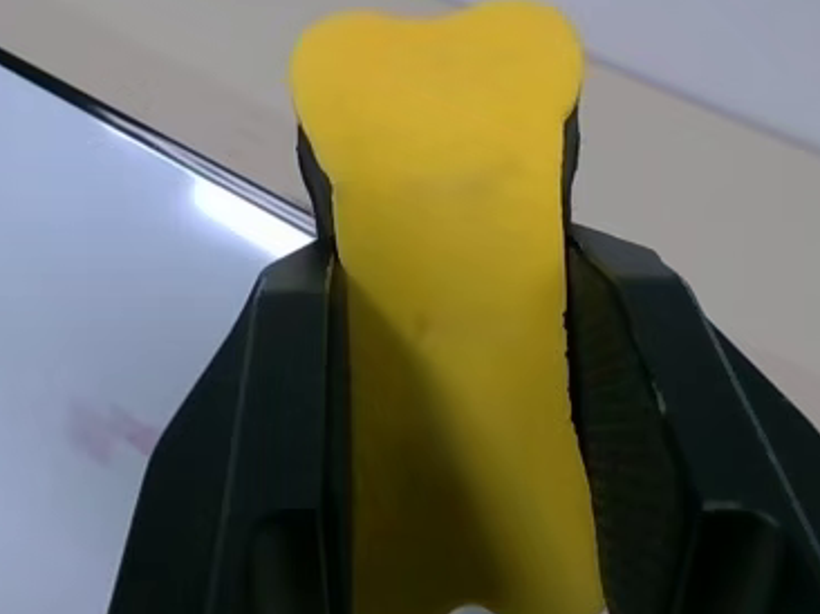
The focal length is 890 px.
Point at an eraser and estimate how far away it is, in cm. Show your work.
Position in the image: (451, 386)
Opposite edges: (434, 19), (457, 606)
Size in the image = √((457 - 434)² + (606 - 19)²) = 587 px
Actual size ≈ 6.2 cm
Distance = focal length × actual size / size in the image = 890 × 6.2 / 587 = 9.4 cm
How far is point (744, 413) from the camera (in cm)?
6.6
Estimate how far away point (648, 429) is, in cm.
6.9
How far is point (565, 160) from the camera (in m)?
0.10
